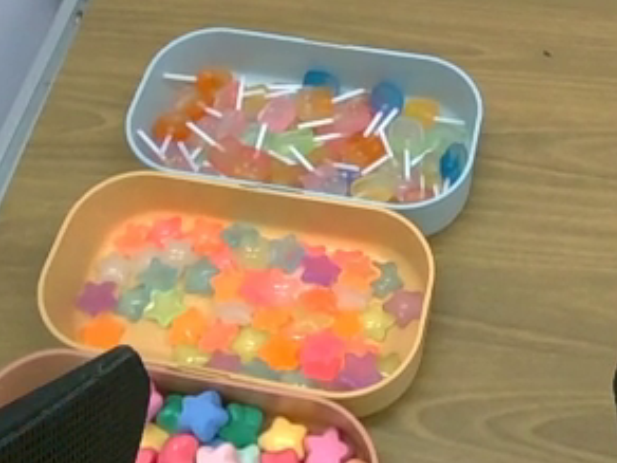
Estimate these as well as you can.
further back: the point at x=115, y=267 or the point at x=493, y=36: the point at x=493, y=36
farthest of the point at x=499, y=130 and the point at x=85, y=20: the point at x=85, y=20
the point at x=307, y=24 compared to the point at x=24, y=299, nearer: the point at x=24, y=299
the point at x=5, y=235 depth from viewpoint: 0.490m
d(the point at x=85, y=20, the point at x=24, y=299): 0.205m
